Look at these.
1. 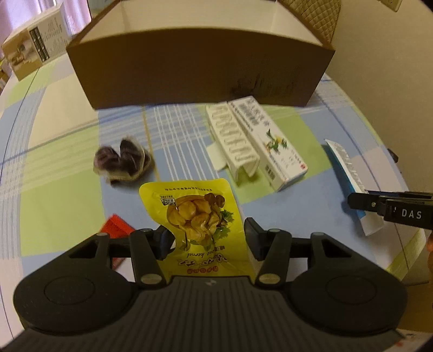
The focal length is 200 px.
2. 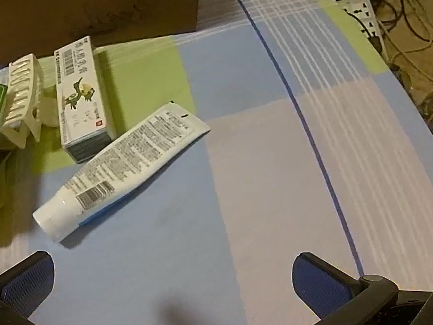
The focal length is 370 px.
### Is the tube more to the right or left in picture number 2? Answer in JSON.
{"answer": "left"}

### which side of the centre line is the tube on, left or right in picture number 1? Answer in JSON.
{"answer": "right"}

